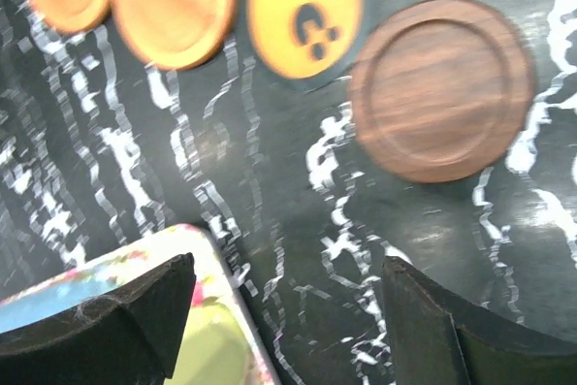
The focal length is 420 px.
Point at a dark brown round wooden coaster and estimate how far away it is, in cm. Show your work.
Position in the image: (442, 88)
Edges: (352, 106), (534, 73)
Size in the image = sqrt((534 - 352)**2 + (106 - 73)**2) = 185 px
Real size ~ 8.8 cm
Distance = focal length * real size / size in the image = 420 * 8.8 / 185 = 20.0 cm
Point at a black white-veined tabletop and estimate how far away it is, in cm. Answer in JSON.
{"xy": [572, 228], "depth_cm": 20.6}
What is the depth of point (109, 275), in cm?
34.5
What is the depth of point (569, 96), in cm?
19.3
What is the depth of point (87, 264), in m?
0.339
